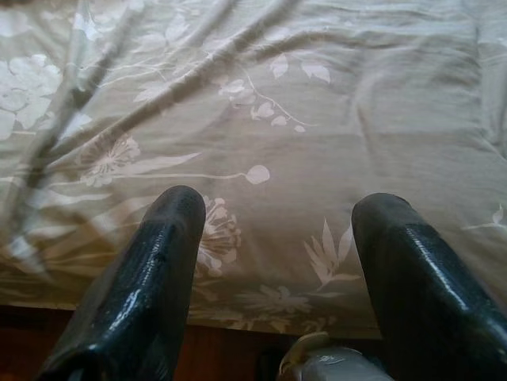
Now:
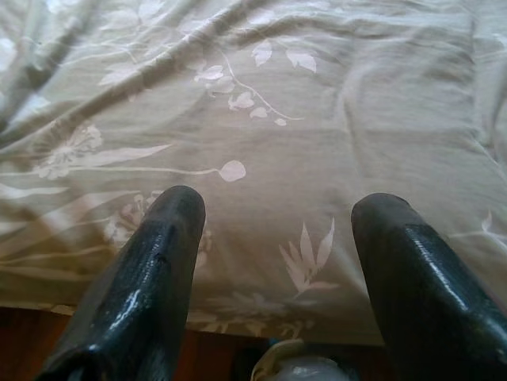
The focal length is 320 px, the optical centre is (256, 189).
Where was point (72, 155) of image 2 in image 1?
[114, 165]
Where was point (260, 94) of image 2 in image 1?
[279, 104]
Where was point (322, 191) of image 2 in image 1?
[340, 190]
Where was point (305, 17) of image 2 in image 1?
[317, 32]
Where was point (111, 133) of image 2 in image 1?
[147, 144]
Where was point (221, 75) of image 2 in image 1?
[243, 88]
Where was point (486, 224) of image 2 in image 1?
[497, 216]
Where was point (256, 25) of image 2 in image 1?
[272, 41]
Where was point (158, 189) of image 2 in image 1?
hidden
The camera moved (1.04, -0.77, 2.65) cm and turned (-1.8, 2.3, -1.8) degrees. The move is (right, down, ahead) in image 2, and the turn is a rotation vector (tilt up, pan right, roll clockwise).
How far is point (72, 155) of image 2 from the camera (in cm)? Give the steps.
In image 1: (114, 165)
Lens distortion: small
Without the rotation = (114, 165) rotated by (1.8, -2.3, 1.8) degrees = (99, 150)
Disparity in x = 99 - 72 = 27 px
Pixels from centre = 99 - 256 = -157 px
Depth = (focal length * move right - pixels from centre * move ahead) / disparity = (320 * 1.04 - (-157) * 2.65) / 27 = (332.8 - (-416.05)) / 27 = 748.85 / 27 = 27.7 cm
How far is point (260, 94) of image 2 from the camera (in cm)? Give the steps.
In image 1: (279, 104)
Lens distortion: small
Without the rotation = (279, 104) rotated by (1.8, -2.3, 1.8) degrees = (269, 94)
Disparity in x = 269 - 260 = 9 px, too small to triangulate
Estimated depth: about 31.3 cm
